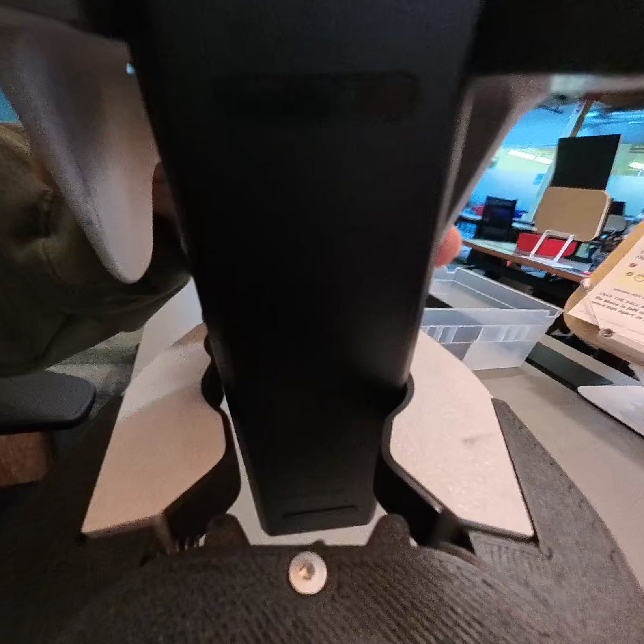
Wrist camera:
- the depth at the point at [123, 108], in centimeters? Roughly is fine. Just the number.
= 7
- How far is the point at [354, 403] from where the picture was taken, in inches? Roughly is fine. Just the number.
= 4
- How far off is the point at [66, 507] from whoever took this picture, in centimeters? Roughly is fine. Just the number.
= 6
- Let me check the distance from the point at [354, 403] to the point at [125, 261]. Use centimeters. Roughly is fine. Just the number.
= 7
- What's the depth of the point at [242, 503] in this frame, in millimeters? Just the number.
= 223
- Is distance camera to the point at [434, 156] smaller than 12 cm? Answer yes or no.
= yes
